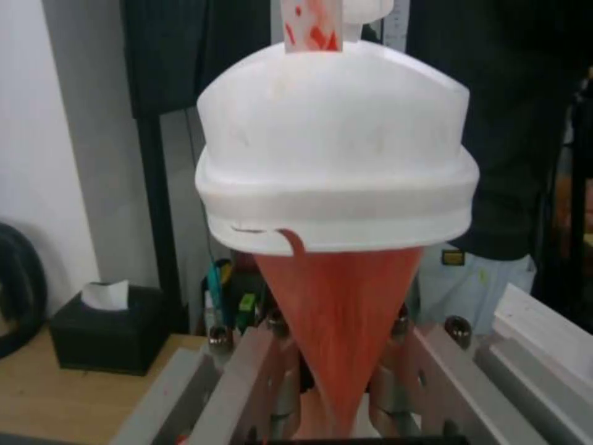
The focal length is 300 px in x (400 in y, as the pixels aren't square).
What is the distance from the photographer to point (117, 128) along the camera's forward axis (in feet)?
2.431

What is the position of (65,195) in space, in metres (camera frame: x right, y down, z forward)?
(-0.535, -0.056, 0.681)

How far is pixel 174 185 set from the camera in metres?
0.934

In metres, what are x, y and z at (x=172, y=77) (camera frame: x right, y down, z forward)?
(-0.268, -0.236, 0.627)

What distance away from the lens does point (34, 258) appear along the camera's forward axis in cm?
67.6

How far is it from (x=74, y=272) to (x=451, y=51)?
95.0 centimetres

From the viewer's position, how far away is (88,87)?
2.158 feet

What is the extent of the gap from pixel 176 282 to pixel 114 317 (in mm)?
216

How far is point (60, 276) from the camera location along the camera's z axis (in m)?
0.756

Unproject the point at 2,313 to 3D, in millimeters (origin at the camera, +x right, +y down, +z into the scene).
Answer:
(-665, 142, 669)

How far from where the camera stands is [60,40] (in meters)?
0.592

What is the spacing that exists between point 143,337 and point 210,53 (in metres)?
0.532

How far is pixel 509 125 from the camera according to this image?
1.983 feet

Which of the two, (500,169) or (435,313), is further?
(435,313)

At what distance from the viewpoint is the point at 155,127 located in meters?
0.724

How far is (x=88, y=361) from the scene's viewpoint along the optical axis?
656mm

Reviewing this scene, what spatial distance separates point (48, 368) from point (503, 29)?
3.515 ft

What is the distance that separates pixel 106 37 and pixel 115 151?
0.647ft

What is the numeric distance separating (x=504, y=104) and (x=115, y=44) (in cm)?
86.8

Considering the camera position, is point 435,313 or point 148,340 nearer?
point 148,340
